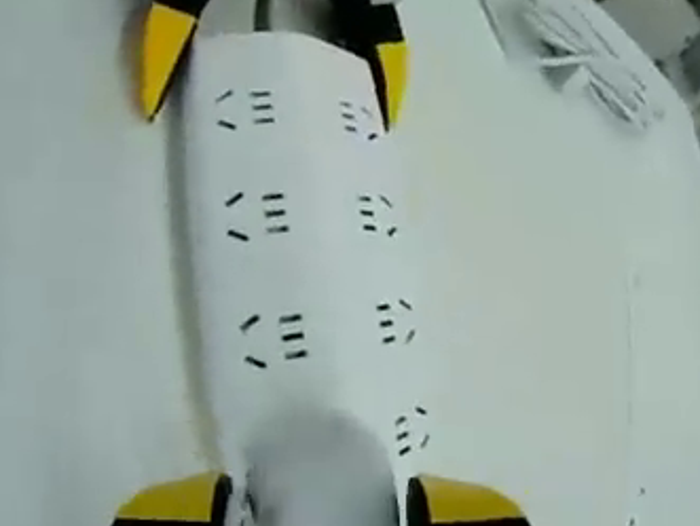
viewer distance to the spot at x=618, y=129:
18 inches.
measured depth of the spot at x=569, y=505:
11 inches.
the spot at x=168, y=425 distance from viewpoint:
6 inches.
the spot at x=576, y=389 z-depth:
11 inches.
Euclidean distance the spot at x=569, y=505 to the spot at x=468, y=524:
10 inches.
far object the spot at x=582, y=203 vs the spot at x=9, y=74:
The spot at x=582, y=203.
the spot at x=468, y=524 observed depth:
3 inches.
